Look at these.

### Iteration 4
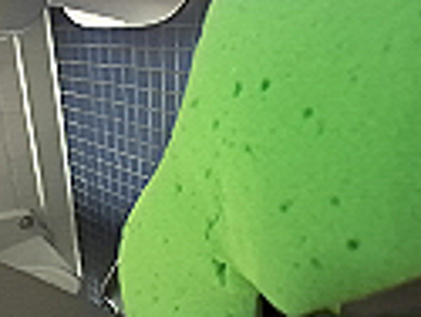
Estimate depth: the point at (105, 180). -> I'd estimate 100.3cm.
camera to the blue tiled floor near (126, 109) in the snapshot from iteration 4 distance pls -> I'd say 85.1cm.
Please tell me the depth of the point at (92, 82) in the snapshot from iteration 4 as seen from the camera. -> The camera is 91.7cm from the point at (92, 82) in the snapshot from iteration 4.

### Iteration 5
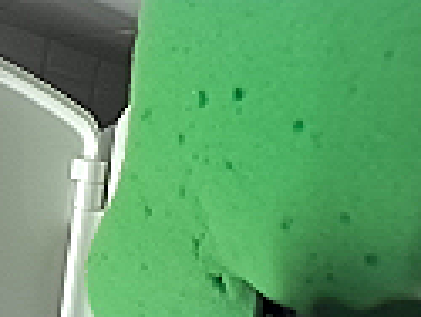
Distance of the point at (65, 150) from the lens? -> I'd say 24.7cm.
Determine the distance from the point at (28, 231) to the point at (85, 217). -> Estimated: 4.3cm.
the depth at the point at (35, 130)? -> 23.4cm.
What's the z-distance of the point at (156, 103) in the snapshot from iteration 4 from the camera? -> I'd say 77.2cm.
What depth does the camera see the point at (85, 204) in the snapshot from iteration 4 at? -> Roughly 112.2cm.
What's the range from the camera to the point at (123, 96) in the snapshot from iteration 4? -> It's 84.5cm away.
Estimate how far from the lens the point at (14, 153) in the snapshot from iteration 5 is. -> About 22.9cm.
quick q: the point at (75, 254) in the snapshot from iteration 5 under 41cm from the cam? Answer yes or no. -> Yes
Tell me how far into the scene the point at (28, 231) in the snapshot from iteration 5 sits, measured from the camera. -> 23.5cm, roughly.
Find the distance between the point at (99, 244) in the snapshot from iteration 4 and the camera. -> The depth is 114.4cm.
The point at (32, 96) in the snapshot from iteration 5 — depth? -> Depth: 22.6cm.
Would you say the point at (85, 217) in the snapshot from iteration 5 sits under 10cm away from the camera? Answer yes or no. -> No
